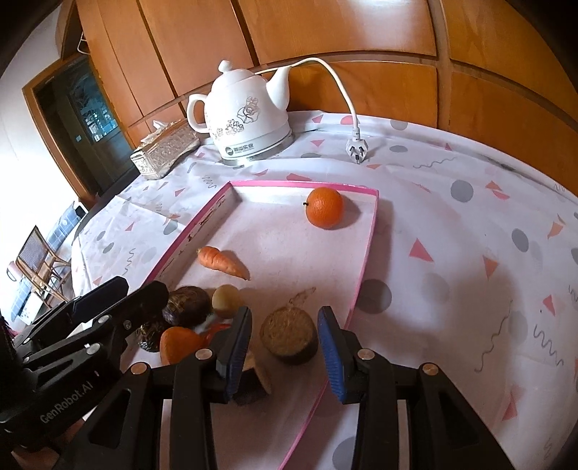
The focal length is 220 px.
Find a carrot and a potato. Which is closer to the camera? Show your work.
Carrot: at (211, 258), depth: about 21.3 cm
Potato: at (227, 300), depth: about 16.1 cm
Depths: 16.1 < 21.3
Closer: potato
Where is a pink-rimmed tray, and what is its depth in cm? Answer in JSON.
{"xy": [257, 221], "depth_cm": 24.7}
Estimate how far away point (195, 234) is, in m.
0.240
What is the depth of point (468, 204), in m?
0.190
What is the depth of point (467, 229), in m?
0.173
